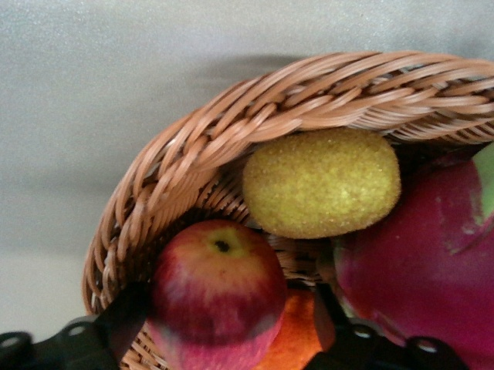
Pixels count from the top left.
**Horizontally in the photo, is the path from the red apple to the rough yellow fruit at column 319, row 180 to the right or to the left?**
right

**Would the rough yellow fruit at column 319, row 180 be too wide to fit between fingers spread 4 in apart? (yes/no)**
no

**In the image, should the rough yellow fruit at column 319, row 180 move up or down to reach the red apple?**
down

